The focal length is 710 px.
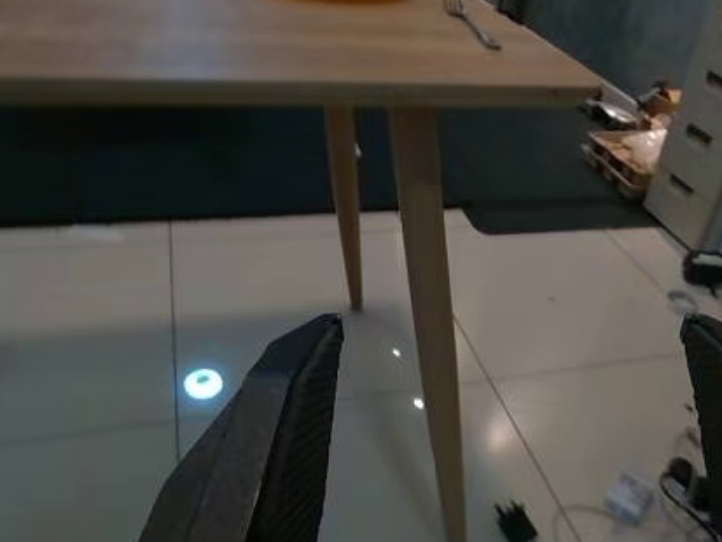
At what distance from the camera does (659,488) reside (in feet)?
3.52

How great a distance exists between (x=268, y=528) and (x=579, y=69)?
0.60 metres

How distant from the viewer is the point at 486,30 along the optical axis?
26.48 inches

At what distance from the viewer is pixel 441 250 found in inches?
28.20

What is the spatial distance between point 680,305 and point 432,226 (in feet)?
3.35

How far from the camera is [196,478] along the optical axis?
0.08 meters

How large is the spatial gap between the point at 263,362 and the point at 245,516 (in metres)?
0.04

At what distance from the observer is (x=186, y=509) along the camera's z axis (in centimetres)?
7.3

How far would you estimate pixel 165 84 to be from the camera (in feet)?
1.55

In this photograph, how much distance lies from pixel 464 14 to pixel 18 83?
1.396ft

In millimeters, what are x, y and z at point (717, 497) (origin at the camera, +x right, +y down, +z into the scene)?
(46, 29, 89)

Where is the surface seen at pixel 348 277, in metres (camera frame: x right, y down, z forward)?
(-0.020, 0.011, 1.315)

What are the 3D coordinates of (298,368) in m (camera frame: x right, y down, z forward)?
(-0.008, 0.012, 0.093)

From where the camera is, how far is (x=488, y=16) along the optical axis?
71.7 cm

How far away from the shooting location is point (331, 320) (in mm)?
128

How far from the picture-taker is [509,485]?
3.466 feet
